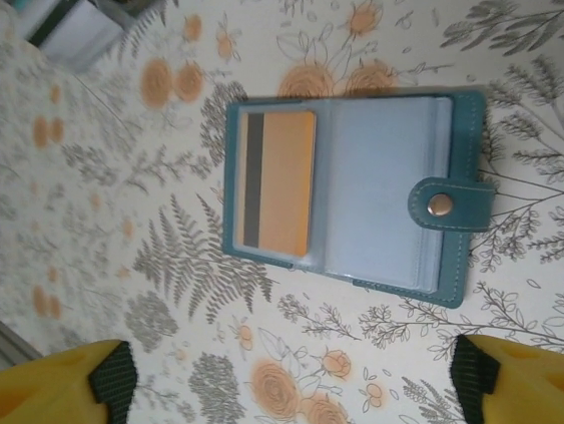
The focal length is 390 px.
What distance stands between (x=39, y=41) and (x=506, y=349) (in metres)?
0.419

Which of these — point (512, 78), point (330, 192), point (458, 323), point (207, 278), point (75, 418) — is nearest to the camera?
point (75, 418)

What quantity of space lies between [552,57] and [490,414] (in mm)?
154

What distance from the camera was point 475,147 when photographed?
176 millimetres

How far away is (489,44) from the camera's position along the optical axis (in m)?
0.175

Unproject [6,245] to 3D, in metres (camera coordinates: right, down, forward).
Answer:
(-0.372, 0.045, 0.530)

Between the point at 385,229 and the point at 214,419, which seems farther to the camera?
the point at 214,419

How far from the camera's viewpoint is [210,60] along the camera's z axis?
280 mm

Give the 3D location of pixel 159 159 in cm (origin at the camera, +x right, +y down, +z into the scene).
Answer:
(-10.0, -4.3, 32.2)

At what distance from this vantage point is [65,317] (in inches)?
17.41

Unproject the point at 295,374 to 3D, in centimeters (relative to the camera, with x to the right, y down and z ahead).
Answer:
(0.9, 10.6, 25.6)

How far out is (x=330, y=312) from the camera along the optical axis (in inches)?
9.33

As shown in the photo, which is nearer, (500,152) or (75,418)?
(75,418)

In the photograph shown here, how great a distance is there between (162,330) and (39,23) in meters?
0.283

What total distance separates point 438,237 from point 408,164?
0.038 meters

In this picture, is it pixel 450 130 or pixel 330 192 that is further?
pixel 330 192

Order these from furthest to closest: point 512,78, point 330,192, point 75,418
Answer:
point 330,192, point 512,78, point 75,418

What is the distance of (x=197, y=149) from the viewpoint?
294 millimetres

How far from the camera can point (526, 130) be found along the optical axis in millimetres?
170

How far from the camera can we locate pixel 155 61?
316 millimetres

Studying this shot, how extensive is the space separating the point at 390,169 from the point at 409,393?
12.1 centimetres

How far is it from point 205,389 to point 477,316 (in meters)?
0.216

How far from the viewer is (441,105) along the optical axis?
0.181 m
